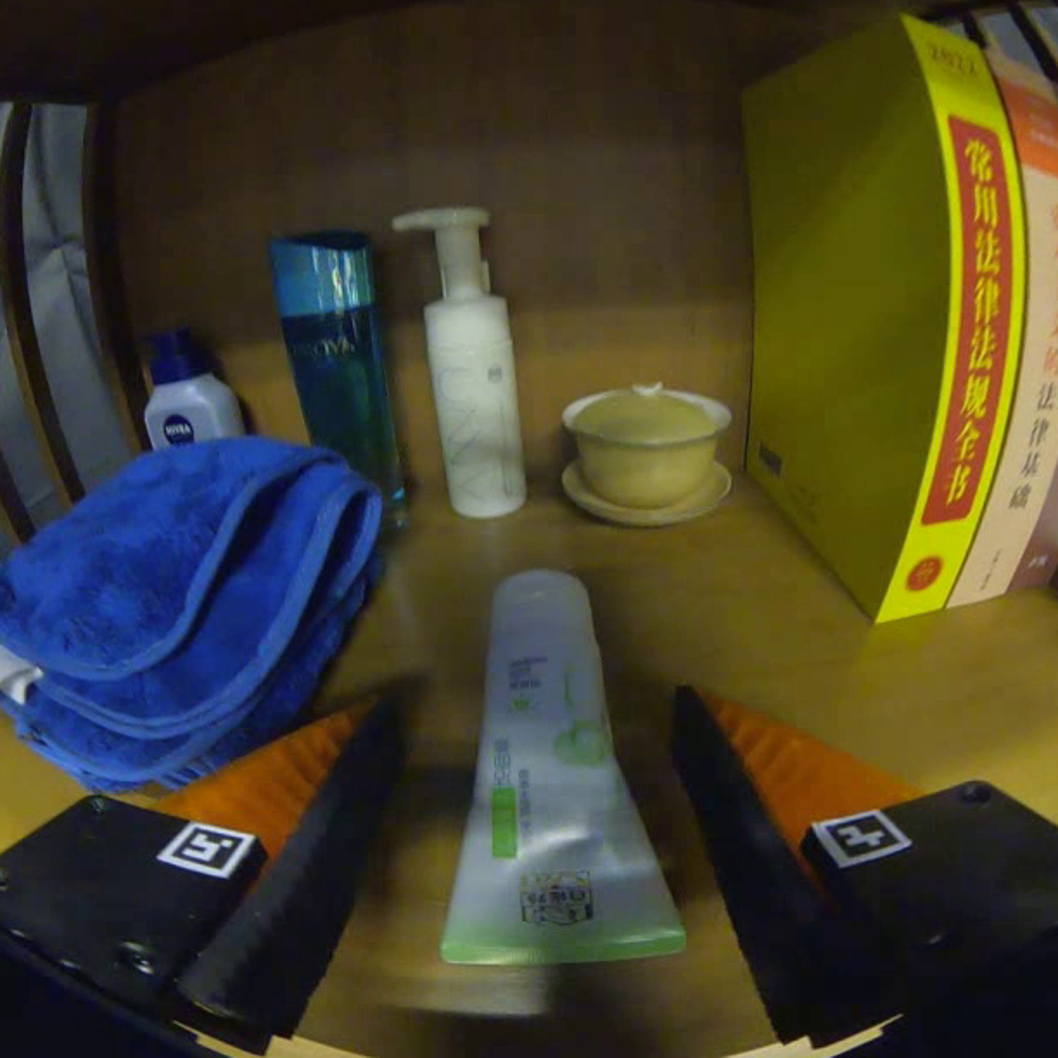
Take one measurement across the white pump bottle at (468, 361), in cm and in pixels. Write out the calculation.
Physical size ≈ 4.4 cm
Edge pixels: (429, 370), (511, 352)
Size in pixels = √((511 − 429)² + (370 − 352)²) = 84 px
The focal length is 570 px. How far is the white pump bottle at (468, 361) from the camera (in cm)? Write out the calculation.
Distance = focal length × physical size / size in pixels = 570 × 4.4 / 84 = 29.9 cm
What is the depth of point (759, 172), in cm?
24.1
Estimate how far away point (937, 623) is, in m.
0.197
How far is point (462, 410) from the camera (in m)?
0.295
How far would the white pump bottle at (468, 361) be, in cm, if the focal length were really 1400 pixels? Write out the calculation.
Distance = focal length × physical size / size in pixels = 1400 × 4.4 / 84 = 73.3 cm
